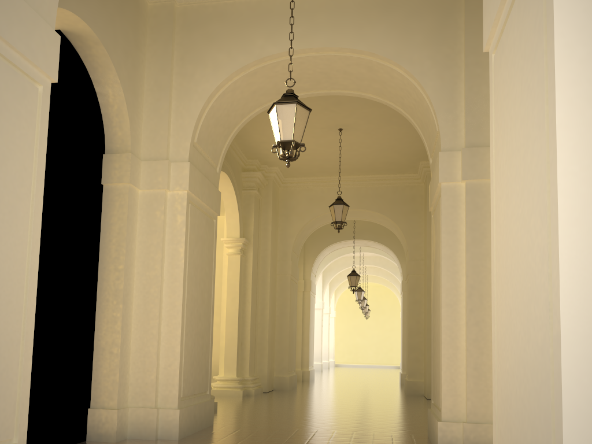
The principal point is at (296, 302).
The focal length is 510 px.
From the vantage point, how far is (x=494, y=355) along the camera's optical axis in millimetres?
3511

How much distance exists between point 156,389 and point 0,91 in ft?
14.4

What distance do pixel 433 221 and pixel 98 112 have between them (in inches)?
202

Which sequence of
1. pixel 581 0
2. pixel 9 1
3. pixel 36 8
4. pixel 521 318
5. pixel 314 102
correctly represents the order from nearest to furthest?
1. pixel 581 0
2. pixel 521 318
3. pixel 9 1
4. pixel 36 8
5. pixel 314 102

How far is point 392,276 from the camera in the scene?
32.5 meters

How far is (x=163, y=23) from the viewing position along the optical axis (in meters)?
7.61

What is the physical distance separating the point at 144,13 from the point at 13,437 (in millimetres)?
6478

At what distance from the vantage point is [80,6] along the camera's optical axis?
597cm

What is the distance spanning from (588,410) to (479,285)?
455 cm

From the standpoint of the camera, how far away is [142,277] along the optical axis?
24.0 feet

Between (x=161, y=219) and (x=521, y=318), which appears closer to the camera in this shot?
(x=521, y=318)

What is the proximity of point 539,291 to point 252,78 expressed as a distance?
6.58 m

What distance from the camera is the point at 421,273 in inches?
593

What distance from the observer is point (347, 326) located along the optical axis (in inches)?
1649

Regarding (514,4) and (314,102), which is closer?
(514,4)

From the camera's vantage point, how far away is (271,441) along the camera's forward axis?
7.09m

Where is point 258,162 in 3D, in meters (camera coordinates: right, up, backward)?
(-1.08, 3.99, -14.42)

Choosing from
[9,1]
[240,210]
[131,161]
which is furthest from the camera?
[240,210]

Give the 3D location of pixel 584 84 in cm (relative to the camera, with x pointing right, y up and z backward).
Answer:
(130, 98, -228)

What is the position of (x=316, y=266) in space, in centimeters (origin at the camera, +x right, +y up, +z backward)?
(85, 150, -2109)

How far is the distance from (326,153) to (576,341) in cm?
1233

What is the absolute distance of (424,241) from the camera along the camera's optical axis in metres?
15.0

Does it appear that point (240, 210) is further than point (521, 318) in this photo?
Yes
